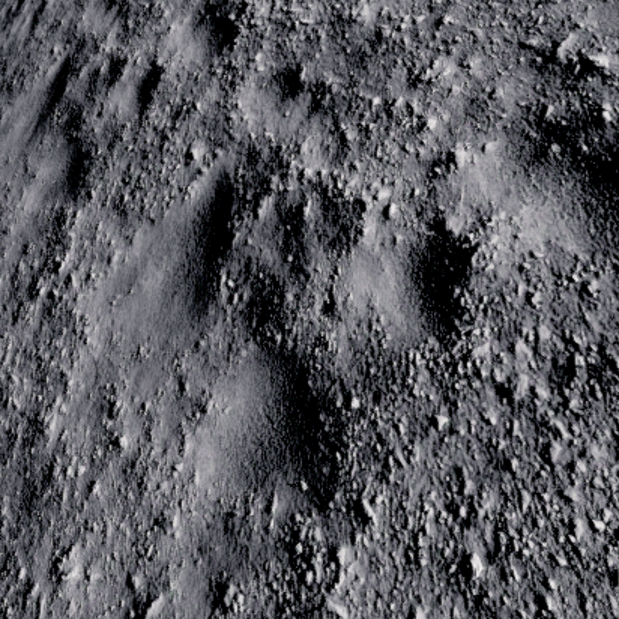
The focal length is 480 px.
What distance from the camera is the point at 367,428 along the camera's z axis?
266 cm

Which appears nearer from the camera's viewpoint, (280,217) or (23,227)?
(280,217)

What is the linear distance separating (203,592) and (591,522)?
2.10 metres

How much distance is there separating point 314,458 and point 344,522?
36cm

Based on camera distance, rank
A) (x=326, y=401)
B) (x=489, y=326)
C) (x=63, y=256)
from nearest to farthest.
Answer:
(x=489, y=326)
(x=326, y=401)
(x=63, y=256)

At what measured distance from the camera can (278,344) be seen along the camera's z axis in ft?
10.4

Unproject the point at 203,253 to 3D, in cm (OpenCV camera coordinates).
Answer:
(-79, -46, 385)

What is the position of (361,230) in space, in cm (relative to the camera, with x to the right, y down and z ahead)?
(35, -52, 307)

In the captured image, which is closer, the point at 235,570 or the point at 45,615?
the point at 235,570

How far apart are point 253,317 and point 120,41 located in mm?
4543

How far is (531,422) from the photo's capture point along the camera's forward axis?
7.19ft

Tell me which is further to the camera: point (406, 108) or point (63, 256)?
point (63, 256)

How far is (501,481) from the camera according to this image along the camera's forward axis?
7.24ft

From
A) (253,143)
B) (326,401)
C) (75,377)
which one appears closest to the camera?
(326,401)

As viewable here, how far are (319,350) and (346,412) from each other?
16.5 inches

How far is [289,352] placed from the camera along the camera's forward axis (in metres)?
3.11

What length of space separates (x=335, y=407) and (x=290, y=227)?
1.32 meters

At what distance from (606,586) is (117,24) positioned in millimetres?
7190

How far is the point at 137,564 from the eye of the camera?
330 cm

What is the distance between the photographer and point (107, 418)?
388 cm

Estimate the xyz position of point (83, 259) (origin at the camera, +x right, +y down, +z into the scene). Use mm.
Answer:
(-2040, -499, 4747)

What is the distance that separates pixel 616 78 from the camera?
7.73ft

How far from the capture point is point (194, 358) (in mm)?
3564
